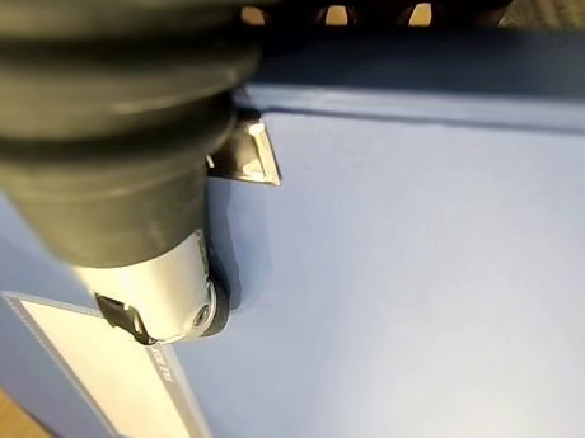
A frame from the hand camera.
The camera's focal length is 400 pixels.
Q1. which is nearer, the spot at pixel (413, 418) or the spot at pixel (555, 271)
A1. spot at pixel (555, 271)

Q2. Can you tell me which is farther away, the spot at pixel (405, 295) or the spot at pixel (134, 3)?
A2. spot at pixel (405, 295)

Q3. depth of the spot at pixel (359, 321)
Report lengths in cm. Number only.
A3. 10.8

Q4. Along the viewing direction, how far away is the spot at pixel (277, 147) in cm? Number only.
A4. 8.0

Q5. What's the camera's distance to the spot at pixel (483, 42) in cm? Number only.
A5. 7.4

